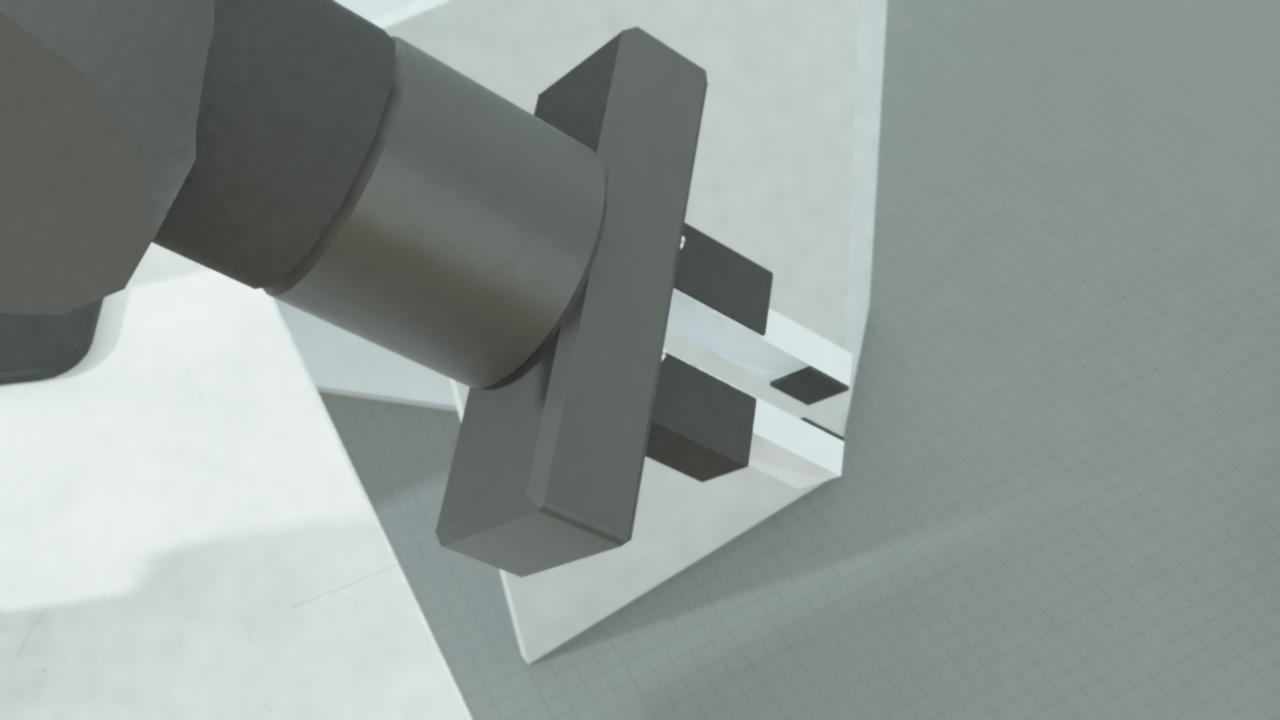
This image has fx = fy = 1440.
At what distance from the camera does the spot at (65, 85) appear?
It's about 0.259 m away.
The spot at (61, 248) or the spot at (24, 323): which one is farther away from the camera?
The spot at (24, 323) is the more distant one.
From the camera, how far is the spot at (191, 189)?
0.304 m.
